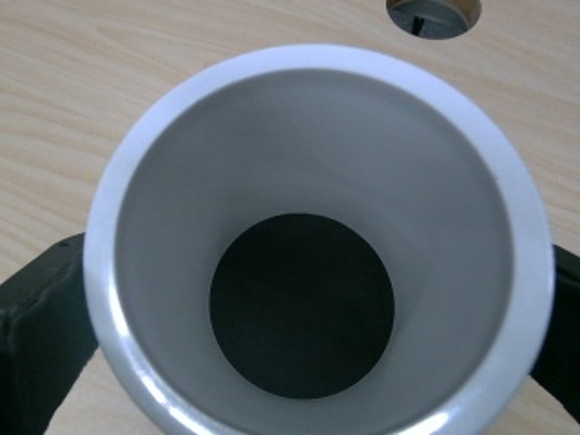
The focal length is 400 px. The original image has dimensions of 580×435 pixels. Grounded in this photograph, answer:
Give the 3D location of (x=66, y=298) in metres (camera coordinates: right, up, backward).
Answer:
(-0.039, -0.014, -0.065)

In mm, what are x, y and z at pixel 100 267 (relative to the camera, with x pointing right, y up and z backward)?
(-33, -9, -67)

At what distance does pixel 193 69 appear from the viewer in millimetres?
210

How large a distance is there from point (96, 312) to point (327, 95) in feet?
0.200

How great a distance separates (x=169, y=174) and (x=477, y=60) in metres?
0.189

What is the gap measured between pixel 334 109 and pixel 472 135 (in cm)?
2.8

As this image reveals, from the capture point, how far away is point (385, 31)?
217mm

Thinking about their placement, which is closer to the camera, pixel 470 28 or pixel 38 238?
pixel 38 238

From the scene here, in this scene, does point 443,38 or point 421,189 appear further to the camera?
point 443,38

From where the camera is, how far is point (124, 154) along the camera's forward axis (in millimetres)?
73

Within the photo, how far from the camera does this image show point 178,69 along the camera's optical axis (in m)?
0.210

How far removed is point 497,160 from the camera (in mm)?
72

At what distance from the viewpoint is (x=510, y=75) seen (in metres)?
0.205

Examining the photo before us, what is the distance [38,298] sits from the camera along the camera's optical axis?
58mm

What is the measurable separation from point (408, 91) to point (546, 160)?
0.146 metres

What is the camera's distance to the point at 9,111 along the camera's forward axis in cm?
20.1

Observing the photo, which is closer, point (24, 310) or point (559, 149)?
point (24, 310)

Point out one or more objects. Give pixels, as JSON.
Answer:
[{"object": "glossy white ceramic cup", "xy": [312, 245]}]
